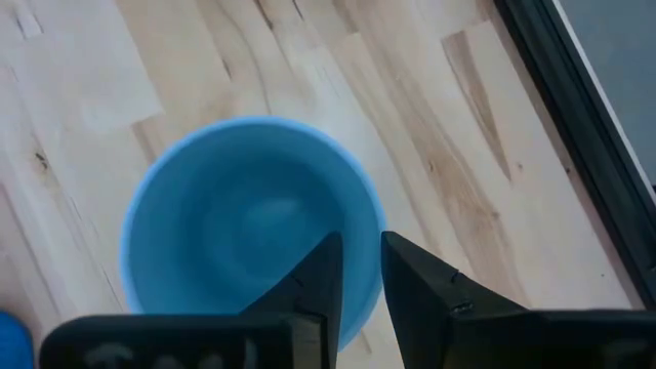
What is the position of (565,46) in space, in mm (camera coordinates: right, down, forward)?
(152, -89, 212)

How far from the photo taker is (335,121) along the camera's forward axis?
0.211m

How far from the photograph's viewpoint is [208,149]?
12.3 cm

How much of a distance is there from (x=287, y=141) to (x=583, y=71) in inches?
7.94

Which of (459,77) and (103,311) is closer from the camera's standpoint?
(103,311)

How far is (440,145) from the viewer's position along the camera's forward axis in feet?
0.709

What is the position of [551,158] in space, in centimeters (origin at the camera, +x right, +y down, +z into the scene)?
(15.0, -1.8, 22.2)

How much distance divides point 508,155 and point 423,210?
70mm

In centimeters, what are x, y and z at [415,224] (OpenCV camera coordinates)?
(5.5, 2.5, 21.0)

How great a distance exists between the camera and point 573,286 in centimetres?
21.6

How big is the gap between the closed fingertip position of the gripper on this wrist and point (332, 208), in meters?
0.070

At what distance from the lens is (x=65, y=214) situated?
190mm

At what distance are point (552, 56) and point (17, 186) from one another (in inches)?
13.12

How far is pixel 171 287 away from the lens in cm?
12.6

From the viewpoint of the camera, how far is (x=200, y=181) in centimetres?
14.3

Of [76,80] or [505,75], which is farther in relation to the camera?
[505,75]

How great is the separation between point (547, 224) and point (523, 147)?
5.4 cm

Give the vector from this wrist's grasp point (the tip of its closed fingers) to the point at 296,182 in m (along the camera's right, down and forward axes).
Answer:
(-0.028, -0.020, 0.071)

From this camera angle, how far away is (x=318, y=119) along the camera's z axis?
0.689 ft

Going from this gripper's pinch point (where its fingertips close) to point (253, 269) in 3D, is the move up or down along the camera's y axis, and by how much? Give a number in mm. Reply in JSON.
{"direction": "down", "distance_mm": 27}

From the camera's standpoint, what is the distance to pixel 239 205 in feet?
0.592

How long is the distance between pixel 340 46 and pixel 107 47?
0.470 ft

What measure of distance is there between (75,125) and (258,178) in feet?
0.387

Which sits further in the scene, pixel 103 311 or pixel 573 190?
pixel 573 190

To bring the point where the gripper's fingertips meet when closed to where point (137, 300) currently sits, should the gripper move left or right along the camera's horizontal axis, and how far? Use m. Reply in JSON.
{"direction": "left", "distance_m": 0.070}
